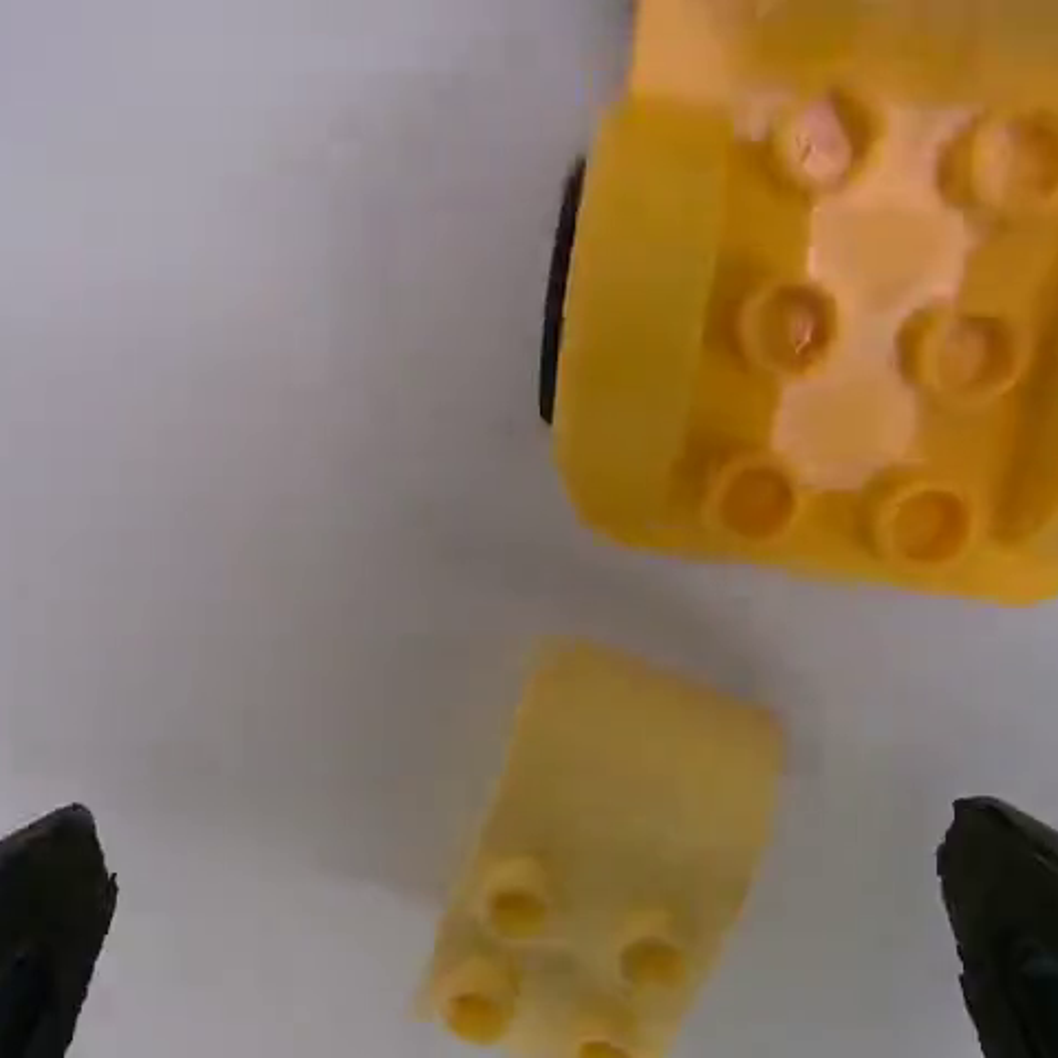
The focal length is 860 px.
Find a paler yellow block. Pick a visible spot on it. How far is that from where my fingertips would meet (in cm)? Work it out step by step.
Where the fingertips would meet: at (527, 849), depth: about 9.5 cm
Paler yellow block: at (605, 880), depth: about 10.1 cm
Ahead = object depth - fingertip depth = 10.1 - 9.5 = 0.6 cm
Right of the fingertips: about 0.9 cm
Down from the fingertips: about 0.6 cm
Distance = sqrt(ahead^2 + right^2 + down^2) = sqrt(0.6^2 + 0.9^2 + 0.6^2) = 1.2 cm
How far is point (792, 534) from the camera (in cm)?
8.5
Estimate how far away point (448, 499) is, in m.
0.110
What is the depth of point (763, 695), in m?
0.112
